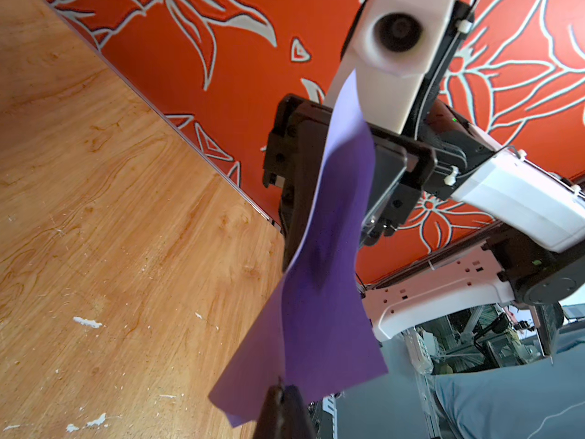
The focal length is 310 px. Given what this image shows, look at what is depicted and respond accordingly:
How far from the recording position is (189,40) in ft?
1.985

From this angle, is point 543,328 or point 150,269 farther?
point 543,328

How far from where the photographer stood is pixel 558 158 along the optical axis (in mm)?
686

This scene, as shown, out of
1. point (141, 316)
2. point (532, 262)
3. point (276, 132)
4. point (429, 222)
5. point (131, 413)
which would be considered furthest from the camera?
point (429, 222)

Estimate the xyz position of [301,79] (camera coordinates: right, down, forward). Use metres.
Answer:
(0.016, -0.261, 0.628)

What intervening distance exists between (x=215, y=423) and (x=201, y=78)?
1.899 feet

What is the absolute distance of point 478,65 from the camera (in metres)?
0.606

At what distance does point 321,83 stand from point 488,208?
0.409 m

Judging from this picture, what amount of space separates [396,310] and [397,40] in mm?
394

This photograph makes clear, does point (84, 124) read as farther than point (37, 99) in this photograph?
Yes

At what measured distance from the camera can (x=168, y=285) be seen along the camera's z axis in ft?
1.364

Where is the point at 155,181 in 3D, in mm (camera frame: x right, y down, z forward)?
(-223, -57, 496)

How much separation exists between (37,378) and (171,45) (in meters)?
0.572

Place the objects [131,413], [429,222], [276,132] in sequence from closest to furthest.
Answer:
[276,132] < [131,413] < [429,222]

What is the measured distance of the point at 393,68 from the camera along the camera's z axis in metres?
0.169

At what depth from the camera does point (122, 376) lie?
315mm

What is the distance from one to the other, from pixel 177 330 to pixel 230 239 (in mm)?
207

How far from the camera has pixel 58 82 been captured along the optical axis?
44.8cm

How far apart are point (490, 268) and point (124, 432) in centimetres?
48.3

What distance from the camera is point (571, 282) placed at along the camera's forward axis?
38.9cm

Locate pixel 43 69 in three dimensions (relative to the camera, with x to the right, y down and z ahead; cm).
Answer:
(-36.2, -20.4, 44.0)

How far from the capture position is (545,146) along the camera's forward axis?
2.214ft

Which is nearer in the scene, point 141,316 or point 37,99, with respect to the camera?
point 141,316
